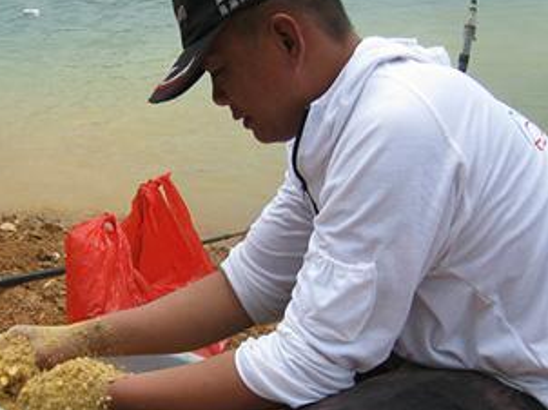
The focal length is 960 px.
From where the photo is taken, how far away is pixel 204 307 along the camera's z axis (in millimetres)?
2277

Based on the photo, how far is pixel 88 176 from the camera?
5.86 meters

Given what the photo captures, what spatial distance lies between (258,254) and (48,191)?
3.70m

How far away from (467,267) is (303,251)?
56 centimetres

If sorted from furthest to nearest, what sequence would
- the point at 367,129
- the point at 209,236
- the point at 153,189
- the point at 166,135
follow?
1. the point at 166,135
2. the point at 209,236
3. the point at 153,189
4. the point at 367,129

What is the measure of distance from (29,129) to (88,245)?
4.19 metres

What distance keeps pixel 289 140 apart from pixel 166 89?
0.29 meters

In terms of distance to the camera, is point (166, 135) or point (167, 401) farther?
point (166, 135)

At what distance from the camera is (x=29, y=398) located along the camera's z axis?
1.99m

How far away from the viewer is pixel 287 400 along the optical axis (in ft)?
5.86

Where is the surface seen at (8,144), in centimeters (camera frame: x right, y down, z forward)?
(-185, -43, 656)

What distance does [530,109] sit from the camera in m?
6.67

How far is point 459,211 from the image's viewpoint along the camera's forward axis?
1.70 m

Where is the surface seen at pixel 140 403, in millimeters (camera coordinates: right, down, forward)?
(-271, 404, 1915)

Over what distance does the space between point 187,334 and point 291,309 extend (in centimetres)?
55

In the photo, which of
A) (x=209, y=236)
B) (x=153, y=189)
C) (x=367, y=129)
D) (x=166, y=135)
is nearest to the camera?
(x=367, y=129)

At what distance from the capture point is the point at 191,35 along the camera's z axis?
178 cm

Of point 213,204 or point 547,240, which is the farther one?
point 213,204

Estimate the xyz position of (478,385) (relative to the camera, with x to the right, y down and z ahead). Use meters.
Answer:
(0.39, 0.34, 1.84)

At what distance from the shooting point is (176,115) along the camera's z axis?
683cm

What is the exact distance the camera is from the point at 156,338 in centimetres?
225

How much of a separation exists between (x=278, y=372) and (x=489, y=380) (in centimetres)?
41

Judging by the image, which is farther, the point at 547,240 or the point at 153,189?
the point at 153,189
